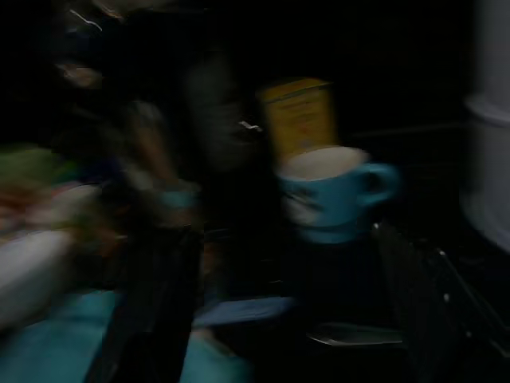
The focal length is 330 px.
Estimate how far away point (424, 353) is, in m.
0.073
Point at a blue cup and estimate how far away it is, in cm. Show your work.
Position in the image: (328, 199)
Edges: (285, 205), (399, 181)
Apparent span = sqrt((399 - 285)^2 + (205 - 181)^2) = 116 px
Real span ≈ 11.8 cm
Depth = focal length * real span / apparent span = 330 * 11.8 / 116 = 33.6 cm
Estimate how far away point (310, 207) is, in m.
0.328
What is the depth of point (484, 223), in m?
0.298
